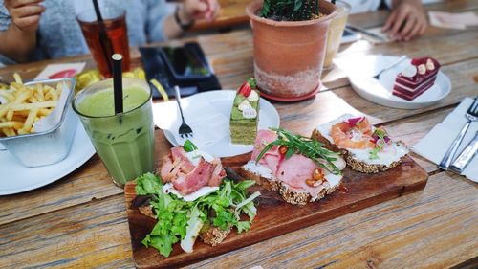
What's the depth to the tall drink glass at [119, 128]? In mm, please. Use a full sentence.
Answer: From where the picture was taken, the tall drink glass at [119, 128] is about 450 mm away.
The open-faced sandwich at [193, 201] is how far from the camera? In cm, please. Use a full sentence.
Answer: The depth of the open-faced sandwich at [193, 201] is 42.7 cm.
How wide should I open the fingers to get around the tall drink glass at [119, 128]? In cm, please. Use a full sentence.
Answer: The physical width of the tall drink glass at [119, 128] comes out to 7.4 cm.
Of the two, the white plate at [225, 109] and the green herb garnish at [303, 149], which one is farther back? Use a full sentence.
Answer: Ranking the white plate at [225, 109] and the green herb garnish at [303, 149] by depth, the farther comes out as the white plate.
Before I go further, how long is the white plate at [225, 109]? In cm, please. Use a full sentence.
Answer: The maximum extent of the white plate at [225, 109] is roughly 17.0 cm.
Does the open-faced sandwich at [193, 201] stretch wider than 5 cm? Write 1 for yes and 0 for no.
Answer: 1
